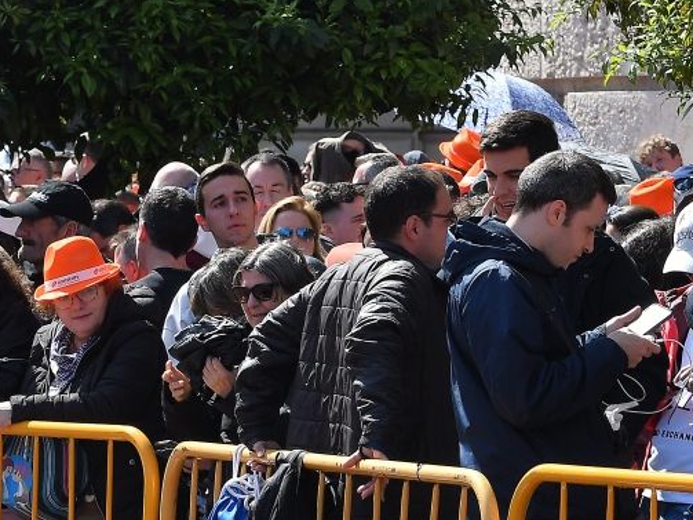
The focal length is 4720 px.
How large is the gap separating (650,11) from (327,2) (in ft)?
12.9

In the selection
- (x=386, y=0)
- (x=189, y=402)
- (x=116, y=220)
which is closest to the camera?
(x=189, y=402)

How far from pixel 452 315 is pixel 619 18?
8910 millimetres

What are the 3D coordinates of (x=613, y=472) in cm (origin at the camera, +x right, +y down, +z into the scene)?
(68, 54, 1201)

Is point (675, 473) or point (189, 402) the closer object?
point (675, 473)

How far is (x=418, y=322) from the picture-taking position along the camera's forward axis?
13201 millimetres

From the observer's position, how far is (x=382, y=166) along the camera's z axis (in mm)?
20637

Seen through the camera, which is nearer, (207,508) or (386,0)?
(207,508)

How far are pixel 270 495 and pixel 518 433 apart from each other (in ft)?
2.55

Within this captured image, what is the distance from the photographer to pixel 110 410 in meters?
14.8

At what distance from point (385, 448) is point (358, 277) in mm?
539

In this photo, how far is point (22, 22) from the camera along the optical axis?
76.4 feet

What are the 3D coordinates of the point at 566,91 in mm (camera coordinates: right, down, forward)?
(1333, -1016, 28571)

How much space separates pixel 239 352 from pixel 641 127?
13503 millimetres

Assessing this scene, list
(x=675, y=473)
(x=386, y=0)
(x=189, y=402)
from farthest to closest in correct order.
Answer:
(x=386, y=0) > (x=189, y=402) > (x=675, y=473)

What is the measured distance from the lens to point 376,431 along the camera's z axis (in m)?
13.1

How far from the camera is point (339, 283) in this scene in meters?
13.5

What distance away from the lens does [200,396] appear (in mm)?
14767

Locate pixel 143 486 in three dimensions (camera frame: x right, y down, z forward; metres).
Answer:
(-0.62, 0.69, 14.44)

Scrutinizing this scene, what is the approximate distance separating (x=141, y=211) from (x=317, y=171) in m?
4.52

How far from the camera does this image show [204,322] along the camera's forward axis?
47.4 ft

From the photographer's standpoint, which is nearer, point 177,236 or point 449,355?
point 449,355

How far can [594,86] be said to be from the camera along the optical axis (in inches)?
1113
